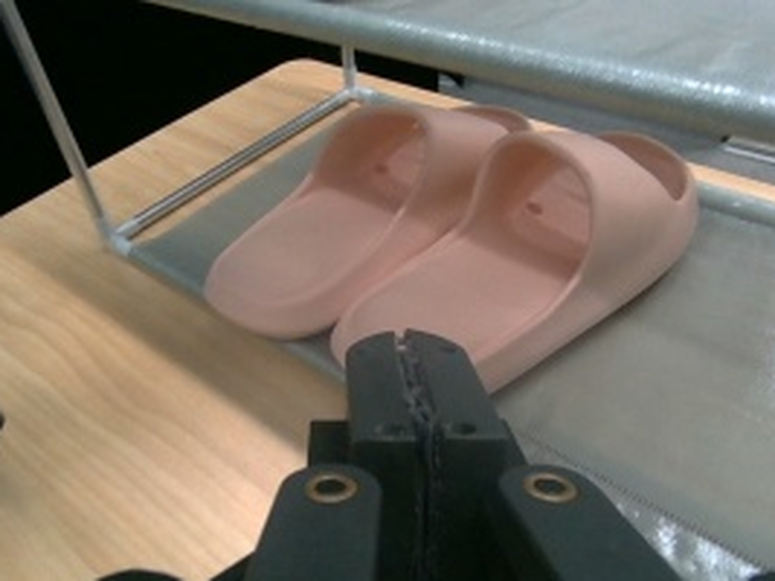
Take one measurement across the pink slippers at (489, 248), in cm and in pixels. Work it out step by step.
Real size ~ 22.8 cm
Edges: (270, 210), (656, 277)
Apparent size = sqrt((656 - 270)**2 + (277 - 210)**2) = 392 px
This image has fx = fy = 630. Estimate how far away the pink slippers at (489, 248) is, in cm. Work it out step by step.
Depth = focal length * real size / apparent size = 630 * 22.8 / 392 = 36.6 cm
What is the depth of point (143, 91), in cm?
113.3
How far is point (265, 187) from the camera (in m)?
0.476
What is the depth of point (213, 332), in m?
0.377
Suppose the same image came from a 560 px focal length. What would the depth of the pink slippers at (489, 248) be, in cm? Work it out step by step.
Depth = focal length * real size / apparent size = 560 * 22.8 / 392 = 32.6 cm
